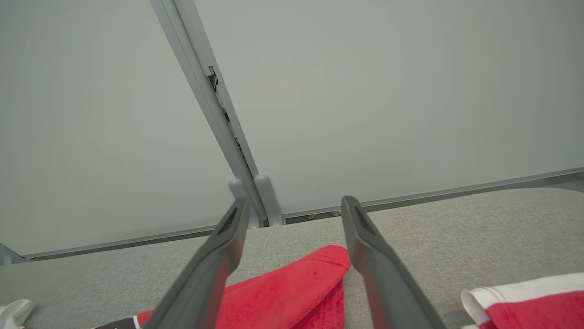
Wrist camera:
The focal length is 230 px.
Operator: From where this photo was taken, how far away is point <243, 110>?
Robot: Maybe 46 centimeters.
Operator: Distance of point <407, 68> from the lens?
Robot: It's 40 centimeters away.
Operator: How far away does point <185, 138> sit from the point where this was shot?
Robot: About 51 centimeters.
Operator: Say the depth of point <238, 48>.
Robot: Point <238, 48> sits about 39 centimeters away.
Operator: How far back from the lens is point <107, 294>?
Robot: 25 centimeters or so.
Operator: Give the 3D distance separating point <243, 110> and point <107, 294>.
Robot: I get 35 centimeters.
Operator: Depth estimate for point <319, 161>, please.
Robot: The depth is 54 centimeters.
